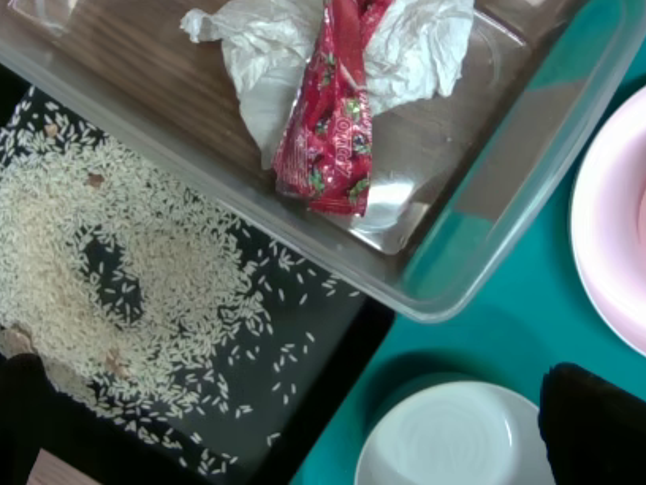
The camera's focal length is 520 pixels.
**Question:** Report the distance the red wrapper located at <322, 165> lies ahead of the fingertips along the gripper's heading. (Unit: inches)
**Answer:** 7.1 inches.

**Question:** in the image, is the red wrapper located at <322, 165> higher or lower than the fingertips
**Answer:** Higher.

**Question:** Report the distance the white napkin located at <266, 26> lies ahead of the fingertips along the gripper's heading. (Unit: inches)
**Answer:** 7.9 inches.

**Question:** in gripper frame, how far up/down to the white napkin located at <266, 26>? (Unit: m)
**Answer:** Up 0.037 meters.

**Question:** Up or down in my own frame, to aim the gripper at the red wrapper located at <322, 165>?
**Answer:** Down.

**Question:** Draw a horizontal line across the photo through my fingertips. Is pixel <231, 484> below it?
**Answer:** Yes.

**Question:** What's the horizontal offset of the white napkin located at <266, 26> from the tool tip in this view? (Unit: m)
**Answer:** Left 0.016 meters.

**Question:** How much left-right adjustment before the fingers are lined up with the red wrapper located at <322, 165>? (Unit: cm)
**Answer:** Right 1.3 centimeters.

